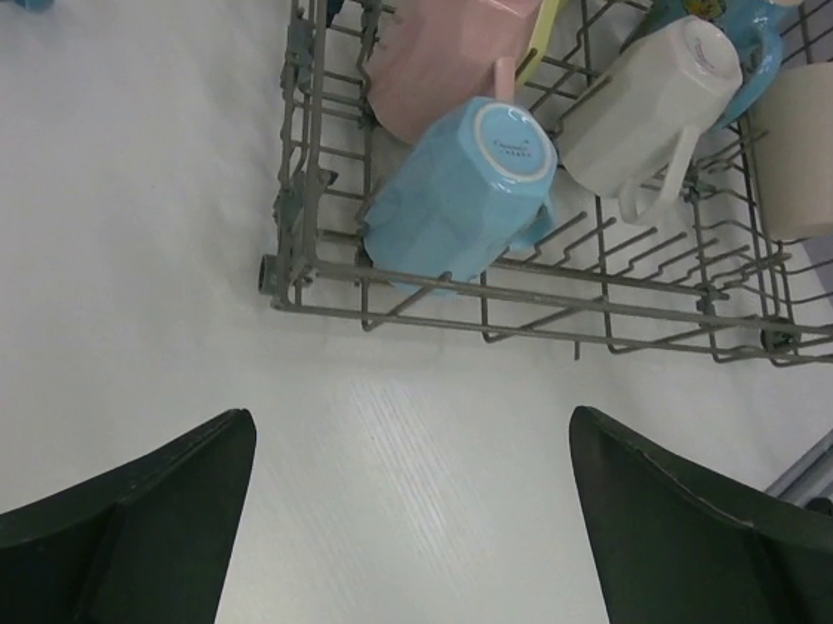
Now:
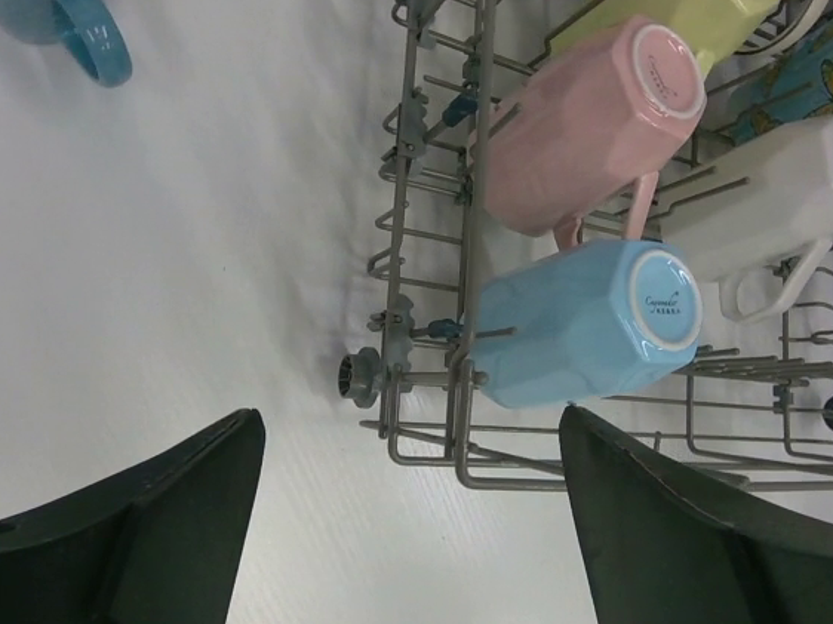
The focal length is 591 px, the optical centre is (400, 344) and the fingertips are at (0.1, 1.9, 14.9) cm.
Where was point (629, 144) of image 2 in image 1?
[475, 25]
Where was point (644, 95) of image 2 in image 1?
out of view
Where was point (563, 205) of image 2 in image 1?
[440, 101]
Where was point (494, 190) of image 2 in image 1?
[383, 100]
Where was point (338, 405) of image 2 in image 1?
[262, 313]
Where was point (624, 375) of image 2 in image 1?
[486, 212]
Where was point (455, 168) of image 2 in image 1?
[357, 96]
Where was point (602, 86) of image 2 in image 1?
out of view
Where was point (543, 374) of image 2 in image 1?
[418, 234]
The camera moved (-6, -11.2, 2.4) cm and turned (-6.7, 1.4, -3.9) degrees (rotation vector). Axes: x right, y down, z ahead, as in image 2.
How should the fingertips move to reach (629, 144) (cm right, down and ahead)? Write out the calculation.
Match in image 1: (475, 25)
Lens distortion: small
Without the rotation = (475, 25) rotated by (6.7, -1.4, 3.9) degrees = (491, -63)
Parallax in y = -63 - 144 = -207 px
Pixels from centre = -63 - 344 = -407 px
Depth = (focal length * move down - pixels from centre * move ahead) / parallax = (591 * (-11.2) - (-407) * 2.4) / (-207) = (-6619.2 - (-976.8)) / (-207) = -5642.4 / (-207) = 27.3 cm
Right of the camera = (x - centre x) * depth / focal length = (629 - 400) * 27.3 / 591 = 10.6 cm
Down from the camera = (y - centre y) * depth / focal length = (144 - 344) * 27.3 / 591 = -9.2 cm
Offset = (right, down, depth) - fingertips = (10.6, -9.2, 27.3) - (0.1, 1.9, 14.9) = (10.5, -11.1, 12.4) cm
Would closing now pinch that exact spot? no
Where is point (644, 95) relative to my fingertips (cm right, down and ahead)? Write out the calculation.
Match in image 1: out of view, so can't triangulate
Depth by eye: about 26.7 cm
Right of the camera = (x - centre x) * depth / focal length = (644 - 400) * 26.7 / 591 = 11.0 cm
Down from the camera = (y - centre y) * depth / focal length = (95 - 344) * 26.7 / 591 = -11.2 cm
Offset = (right, down, depth) - fingertips = (11.0, -11.2, 26.7) - (0.1, 1.9, 14.9) = (10.9, -13.1, 11.8) cm
Would closing now pinch that exact spot? no
